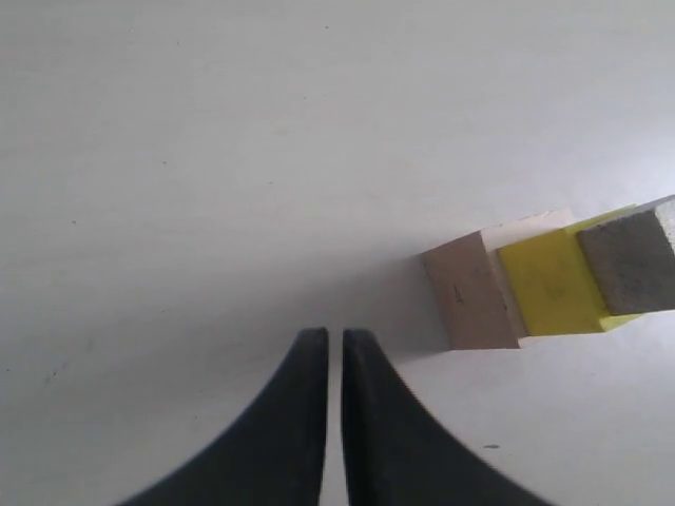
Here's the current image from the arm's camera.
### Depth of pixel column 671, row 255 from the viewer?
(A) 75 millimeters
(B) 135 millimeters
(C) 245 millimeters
C

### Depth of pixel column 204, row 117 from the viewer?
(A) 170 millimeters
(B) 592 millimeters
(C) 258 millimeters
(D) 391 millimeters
D

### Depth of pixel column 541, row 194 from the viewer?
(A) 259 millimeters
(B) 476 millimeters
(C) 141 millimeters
B

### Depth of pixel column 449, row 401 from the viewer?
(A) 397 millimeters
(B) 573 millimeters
A

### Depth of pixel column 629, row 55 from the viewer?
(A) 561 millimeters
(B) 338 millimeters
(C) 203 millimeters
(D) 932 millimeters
A

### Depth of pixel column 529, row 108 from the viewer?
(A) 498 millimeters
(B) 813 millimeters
A

